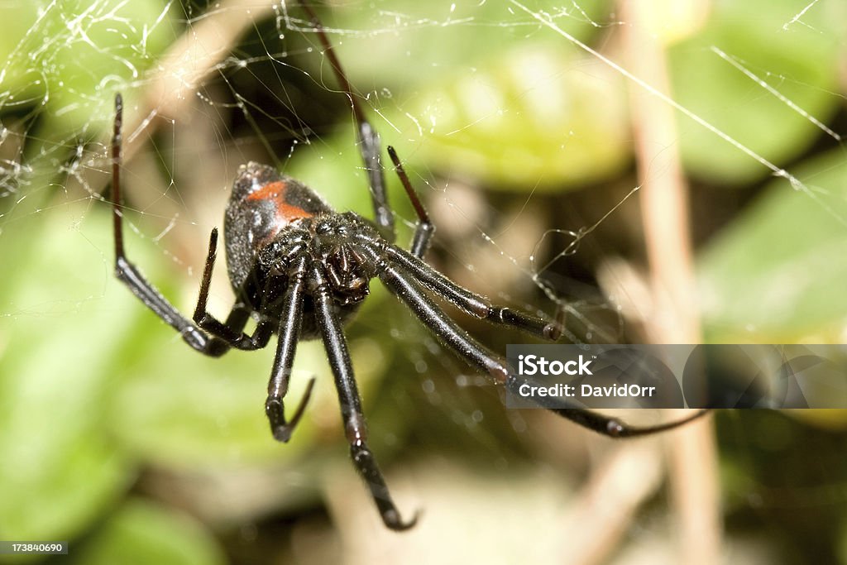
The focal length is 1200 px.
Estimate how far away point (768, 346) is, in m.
0.09
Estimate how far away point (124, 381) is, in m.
0.09
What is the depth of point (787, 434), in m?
0.10
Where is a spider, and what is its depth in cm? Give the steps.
Pixel: (327, 286)
Edge pixels: (115, 172), (662, 430)
Size in the image = sqrt((662 - 115)^2 + (430 - 172)^2) = 605 px
True size: about 3.9 cm
Depth = focal length * true size / size in the image = 1200 * 3.9 / 605 = 7.7 cm
